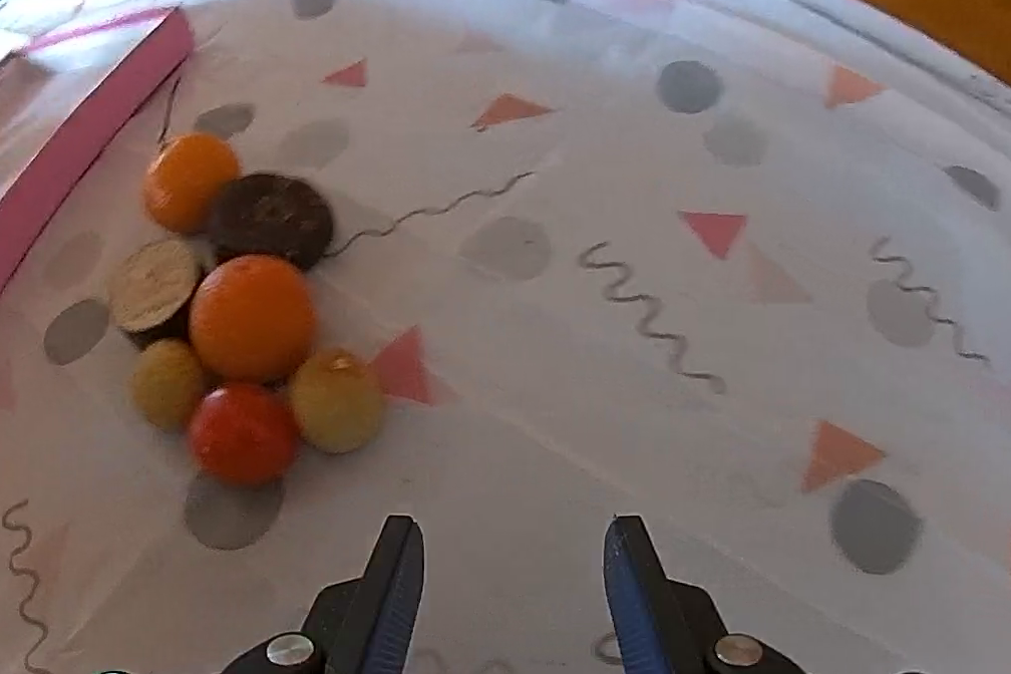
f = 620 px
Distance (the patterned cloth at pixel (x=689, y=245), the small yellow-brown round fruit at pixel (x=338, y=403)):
133 millimeters
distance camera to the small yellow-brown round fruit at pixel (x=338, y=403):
159 millimeters
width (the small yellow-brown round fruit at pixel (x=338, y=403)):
25 millimeters
